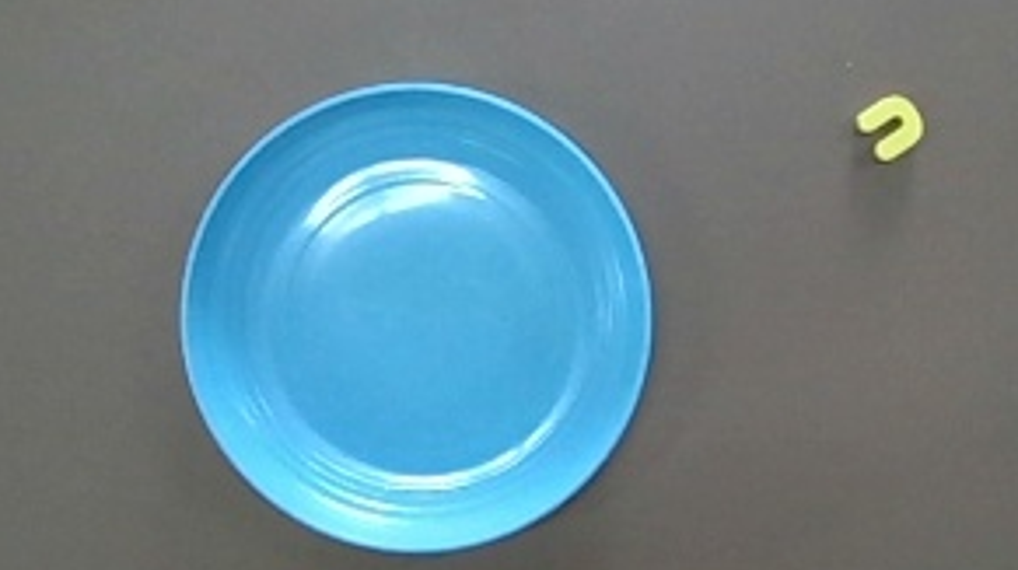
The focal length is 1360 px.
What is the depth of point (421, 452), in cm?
58.7
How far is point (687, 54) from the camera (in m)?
0.586
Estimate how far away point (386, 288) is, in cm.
58.6
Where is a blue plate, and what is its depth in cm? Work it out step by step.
Position in the image: (414, 319)
Edges: (183, 318), (648, 318)
Size in the image = 648 − 183 = 465 px
Real size ≈ 19.6 cm
Distance from the camera = focal length × real size / size in the image = 1360 × 19.6 / 465 = 57.3 cm
